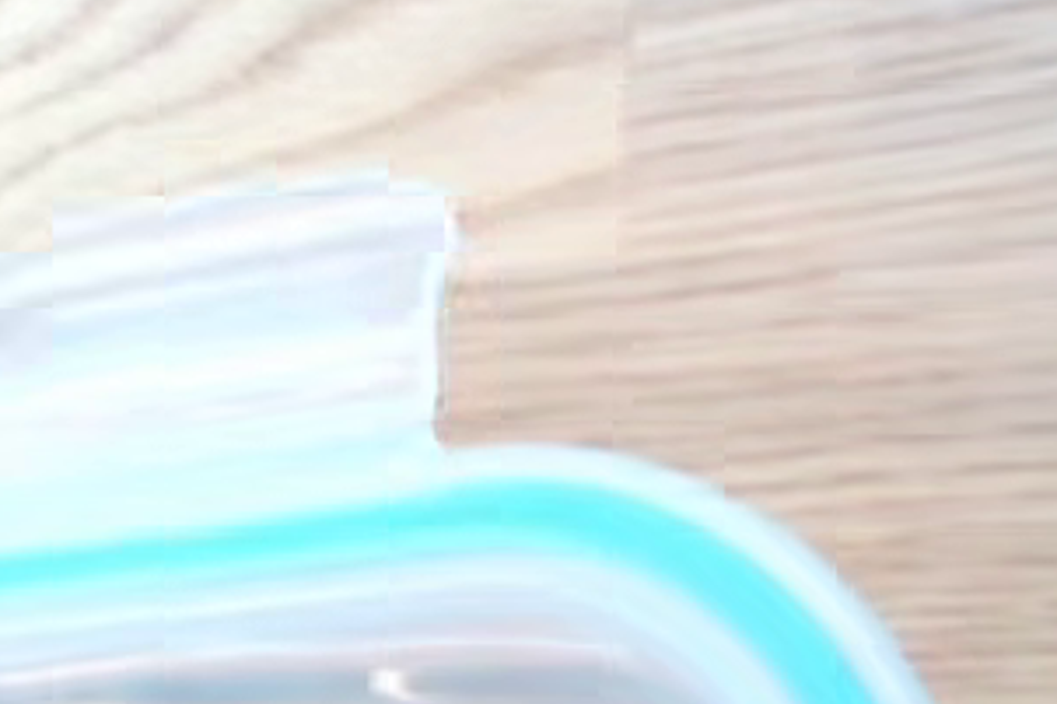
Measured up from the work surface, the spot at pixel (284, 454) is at 0.00 m.
